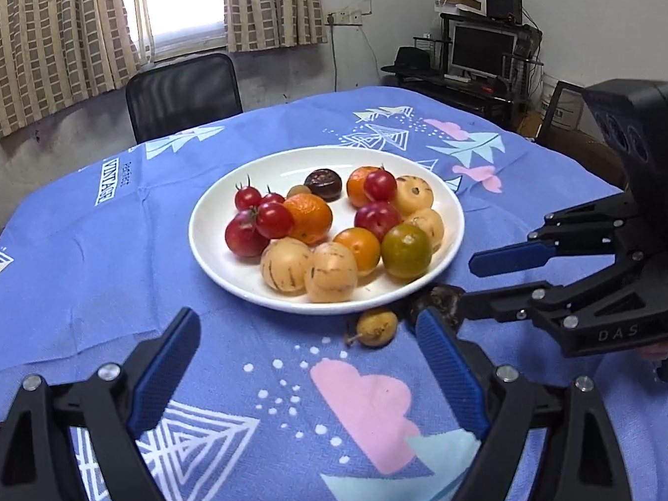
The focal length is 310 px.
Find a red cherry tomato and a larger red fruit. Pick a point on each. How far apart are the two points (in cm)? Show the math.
Red cherry tomato: pixel (380, 185), depth ≈ 26.0 cm
Larger red fruit: pixel (245, 241), depth ≈ 24.1 cm
Gap in the image plane ≈ 12.3 cm
Depth gap = 26.0 − 24.1 = 1.9 cm
Distance = √(gap in the image plane² + depth gap²) = √(12.3² + 1.9²) = 12.4 cm
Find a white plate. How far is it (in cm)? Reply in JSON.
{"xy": [283, 170], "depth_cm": 36.7}
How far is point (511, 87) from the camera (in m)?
1.21
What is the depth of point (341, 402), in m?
0.16
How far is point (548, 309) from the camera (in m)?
0.10
